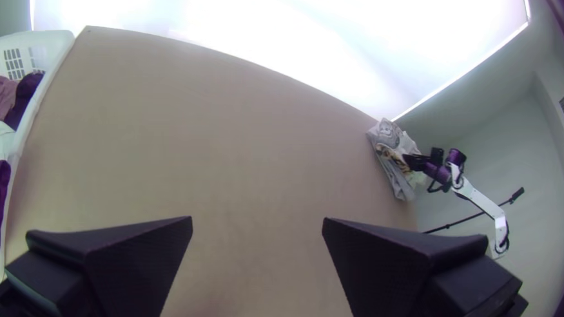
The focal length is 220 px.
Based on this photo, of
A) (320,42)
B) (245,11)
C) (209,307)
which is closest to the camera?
(209,307)

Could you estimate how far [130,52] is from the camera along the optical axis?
36.3 cm

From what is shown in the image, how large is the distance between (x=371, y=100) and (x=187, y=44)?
957 mm

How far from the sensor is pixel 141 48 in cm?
38.4

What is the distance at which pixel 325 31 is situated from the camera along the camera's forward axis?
0.732 m

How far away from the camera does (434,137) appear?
145.9 cm

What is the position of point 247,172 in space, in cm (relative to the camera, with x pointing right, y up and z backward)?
(-6.5, -2.7, -41.3)

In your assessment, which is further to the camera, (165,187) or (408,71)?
(408,71)

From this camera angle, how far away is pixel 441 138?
1480 millimetres

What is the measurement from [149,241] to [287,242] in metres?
0.364

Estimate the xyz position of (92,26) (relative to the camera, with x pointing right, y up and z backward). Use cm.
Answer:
(-45.1, 34.1, -32.0)

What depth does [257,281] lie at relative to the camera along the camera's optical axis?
33.1 cm

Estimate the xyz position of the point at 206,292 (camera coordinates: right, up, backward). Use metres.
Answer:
(-0.108, -0.202, -0.276)

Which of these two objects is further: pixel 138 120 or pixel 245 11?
pixel 245 11

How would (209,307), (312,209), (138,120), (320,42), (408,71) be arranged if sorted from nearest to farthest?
1. (209,307)
2. (138,120)
3. (312,209)
4. (320,42)
5. (408,71)

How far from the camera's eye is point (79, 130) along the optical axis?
0.816 feet

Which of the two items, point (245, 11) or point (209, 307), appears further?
point (245, 11)

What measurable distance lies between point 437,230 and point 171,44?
163.2 centimetres

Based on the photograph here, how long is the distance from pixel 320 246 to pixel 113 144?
440mm

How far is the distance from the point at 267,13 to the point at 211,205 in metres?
0.649

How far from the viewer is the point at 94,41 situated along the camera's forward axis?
0.313m

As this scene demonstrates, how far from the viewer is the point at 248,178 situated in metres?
0.409

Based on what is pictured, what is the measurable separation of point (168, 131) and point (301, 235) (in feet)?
1.057
